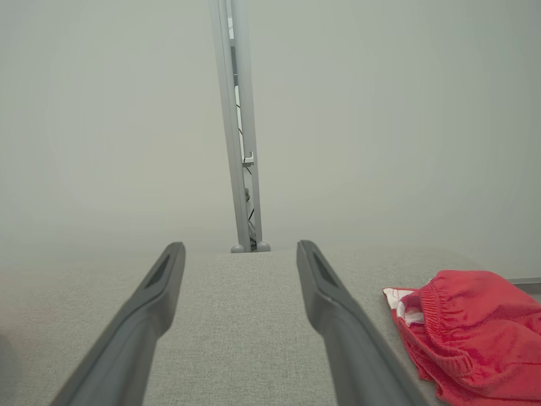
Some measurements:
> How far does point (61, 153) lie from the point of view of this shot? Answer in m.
0.683m
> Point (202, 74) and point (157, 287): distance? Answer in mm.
676mm
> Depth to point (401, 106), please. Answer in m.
0.704m
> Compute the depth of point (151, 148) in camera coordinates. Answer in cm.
69.8cm
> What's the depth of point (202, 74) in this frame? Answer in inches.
25.8in
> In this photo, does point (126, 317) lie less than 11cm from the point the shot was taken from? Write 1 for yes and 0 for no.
1
